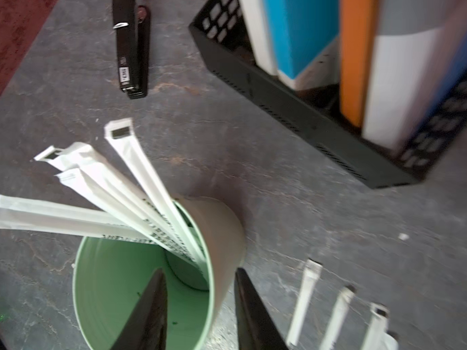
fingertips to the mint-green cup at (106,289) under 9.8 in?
yes
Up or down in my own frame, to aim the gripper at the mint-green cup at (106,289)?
down
